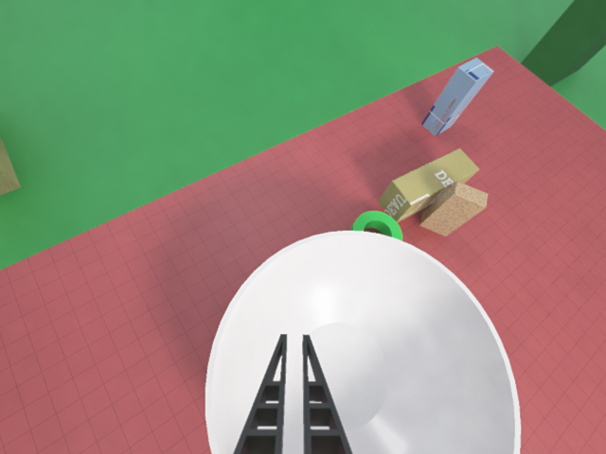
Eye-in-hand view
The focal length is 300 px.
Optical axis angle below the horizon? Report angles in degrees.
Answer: ~64°
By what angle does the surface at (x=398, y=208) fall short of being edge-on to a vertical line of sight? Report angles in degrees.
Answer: ~0°
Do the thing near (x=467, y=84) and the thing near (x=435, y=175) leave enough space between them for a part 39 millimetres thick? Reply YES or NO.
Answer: YES
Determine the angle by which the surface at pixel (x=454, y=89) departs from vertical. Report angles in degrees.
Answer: ~0°
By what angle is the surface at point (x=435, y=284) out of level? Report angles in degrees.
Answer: ~79°
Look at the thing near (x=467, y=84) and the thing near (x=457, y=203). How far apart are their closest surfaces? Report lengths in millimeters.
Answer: ~135 millimetres
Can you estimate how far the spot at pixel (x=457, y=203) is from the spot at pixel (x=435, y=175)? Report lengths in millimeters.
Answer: ~48 millimetres
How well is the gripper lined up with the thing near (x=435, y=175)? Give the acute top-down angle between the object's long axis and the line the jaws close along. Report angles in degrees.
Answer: ~31°
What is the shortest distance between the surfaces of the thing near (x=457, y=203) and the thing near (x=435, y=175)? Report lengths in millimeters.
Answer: ~5 millimetres
